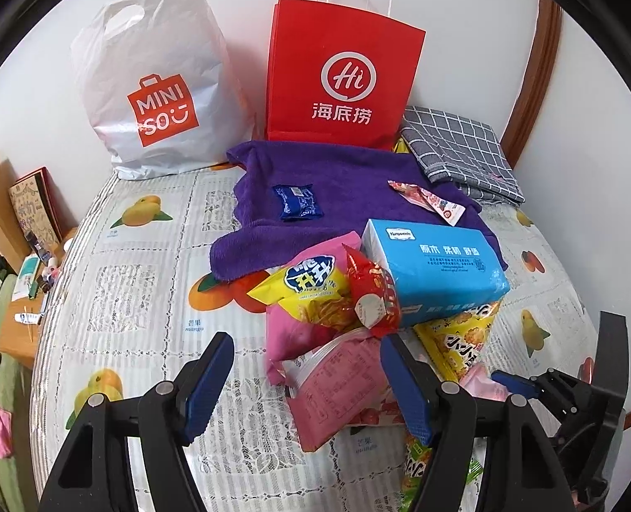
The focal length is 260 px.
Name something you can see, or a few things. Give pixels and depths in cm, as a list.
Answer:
- white plastic bag [153, 89]: 23.1 cm
- red paper bag [344, 72]: 30.5 cm

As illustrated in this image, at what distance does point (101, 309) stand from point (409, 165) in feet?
1.62

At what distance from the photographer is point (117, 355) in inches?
6.36

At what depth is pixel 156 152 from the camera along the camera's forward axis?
0.30m

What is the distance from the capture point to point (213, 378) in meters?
0.08

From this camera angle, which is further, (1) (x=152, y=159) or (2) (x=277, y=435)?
(1) (x=152, y=159)

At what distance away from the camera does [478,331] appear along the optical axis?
0.18 meters

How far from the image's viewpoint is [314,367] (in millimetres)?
146

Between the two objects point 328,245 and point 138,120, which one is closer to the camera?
point 328,245

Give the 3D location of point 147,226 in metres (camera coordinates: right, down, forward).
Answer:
(-0.205, -0.040, 0.264)

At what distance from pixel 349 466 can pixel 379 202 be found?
0.32 metres

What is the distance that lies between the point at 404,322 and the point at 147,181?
16.02 inches

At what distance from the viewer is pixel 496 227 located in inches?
15.47

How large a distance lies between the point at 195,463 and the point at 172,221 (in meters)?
0.26

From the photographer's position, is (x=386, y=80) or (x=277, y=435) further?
(x=386, y=80)

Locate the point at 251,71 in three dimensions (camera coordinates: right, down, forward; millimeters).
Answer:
(-115, -346, 375)

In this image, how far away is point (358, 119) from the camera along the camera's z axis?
14.64 inches

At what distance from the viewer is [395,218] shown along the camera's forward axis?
0.33m
